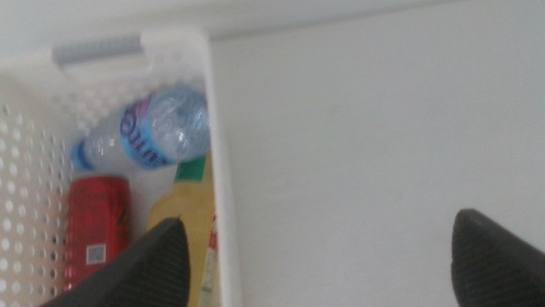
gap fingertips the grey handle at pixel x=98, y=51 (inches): 12
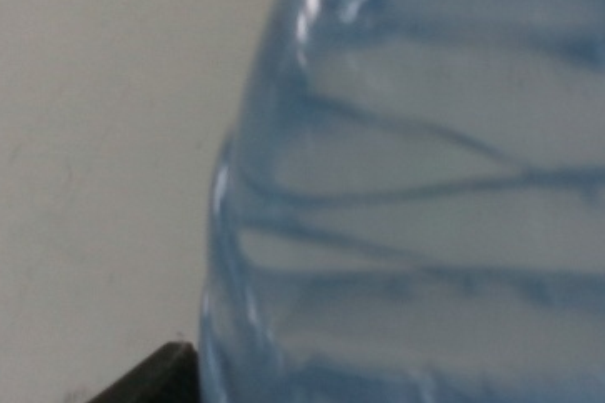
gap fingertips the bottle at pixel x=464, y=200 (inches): 5
